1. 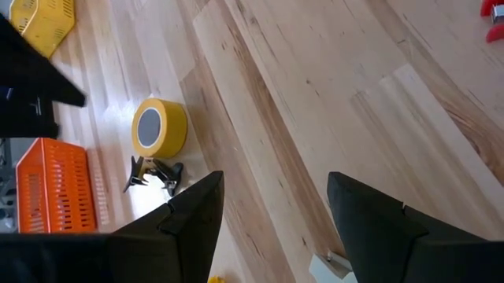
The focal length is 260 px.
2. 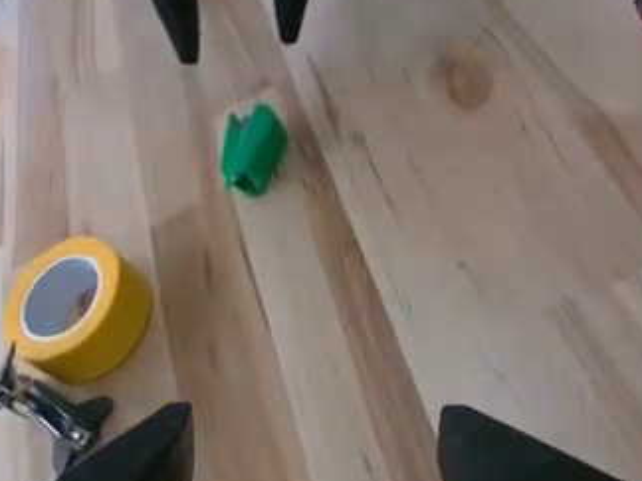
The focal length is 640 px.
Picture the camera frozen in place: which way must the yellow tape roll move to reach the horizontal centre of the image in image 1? right
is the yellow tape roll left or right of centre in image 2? left
